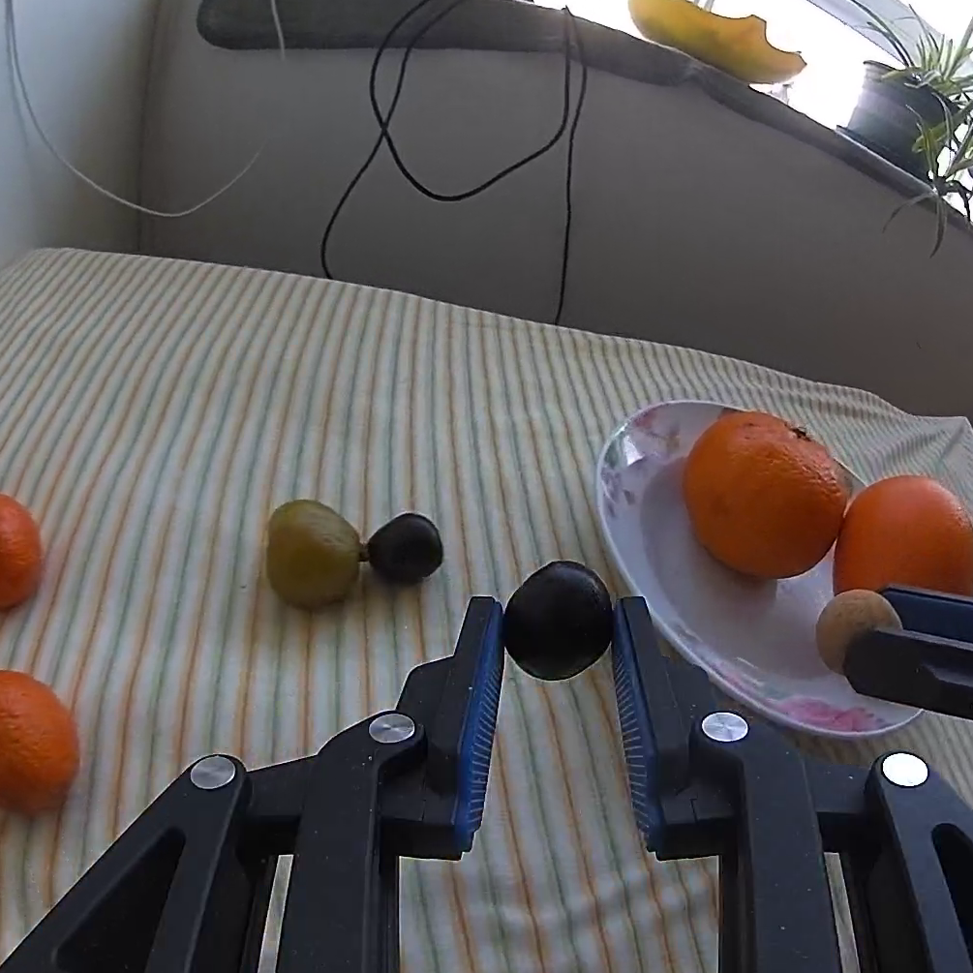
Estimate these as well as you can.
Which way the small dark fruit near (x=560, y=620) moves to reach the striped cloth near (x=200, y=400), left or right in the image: left.
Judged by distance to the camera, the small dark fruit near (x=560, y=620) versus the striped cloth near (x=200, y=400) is closer.
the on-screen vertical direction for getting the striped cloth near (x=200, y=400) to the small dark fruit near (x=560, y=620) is down
